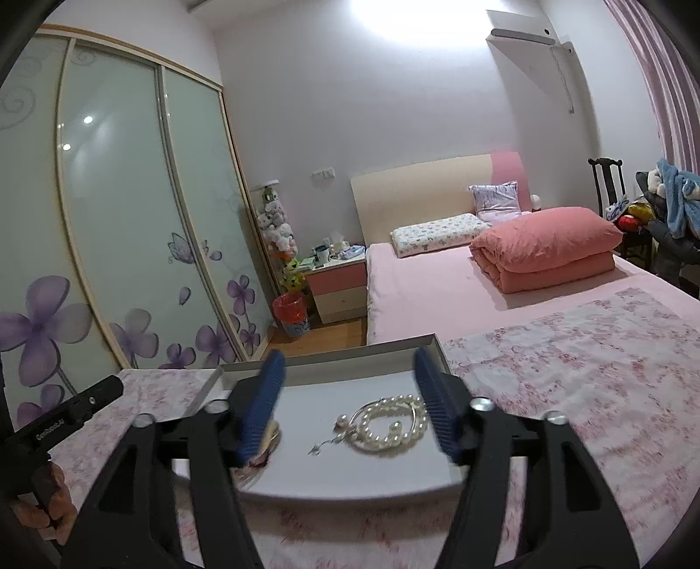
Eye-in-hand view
**Question:** Could you estimate how far point 154,136 is from the camera?
**Answer:** around 109.9 cm

**Question:** Could you estimate how far point 340,318 is from the camera?
**Answer:** around 211.5 cm

**Question:** Could you estimate how far point 523,111 is from the camera?
**Answer:** around 169.3 cm

**Question:** Could you estimate how far point 559,396 is from the camera?
**Answer:** around 20.5 cm

**Question:** Could you estimate how far point 150,178 is from the camera?
**Answer:** around 109.1 cm

